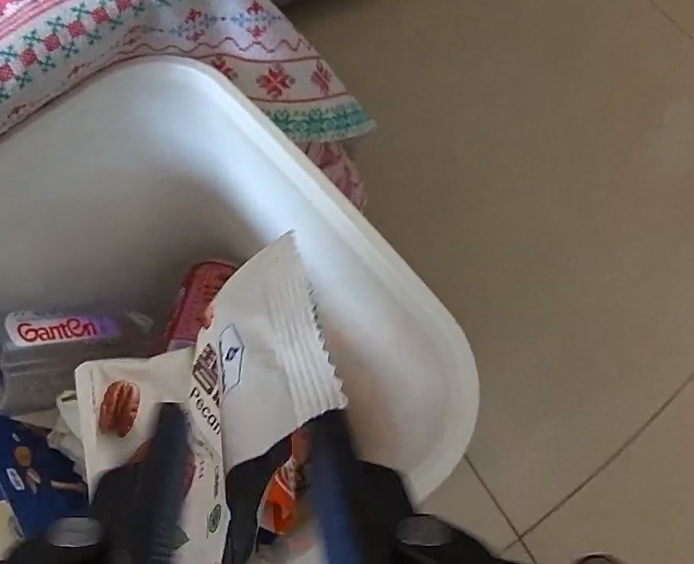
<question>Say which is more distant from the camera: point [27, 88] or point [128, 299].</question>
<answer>Depth comparison of point [27, 88] and point [128, 299]: the farther is point [128, 299].</answer>
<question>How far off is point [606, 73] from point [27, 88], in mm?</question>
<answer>Point [27, 88] and point [606, 73] sit about 631 mm from each other.</answer>
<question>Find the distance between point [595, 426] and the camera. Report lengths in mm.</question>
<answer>The z-distance from the camera to point [595, 426] is 435 mm.</answer>
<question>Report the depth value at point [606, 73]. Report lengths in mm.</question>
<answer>The distance from the camera to point [606, 73] comes out to 600 mm.</answer>
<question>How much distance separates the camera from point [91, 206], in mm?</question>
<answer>From the lens, point [91, 206] is about 279 mm away.</answer>
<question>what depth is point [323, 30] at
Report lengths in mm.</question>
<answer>In this image, the depth of point [323, 30] is roughly 558 mm.</answer>
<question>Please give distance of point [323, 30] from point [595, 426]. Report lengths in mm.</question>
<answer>The vector from point [323, 30] to point [595, 426] has a length of 469 mm.</answer>
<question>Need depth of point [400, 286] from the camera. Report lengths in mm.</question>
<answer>The depth of point [400, 286] is 207 mm.</answer>
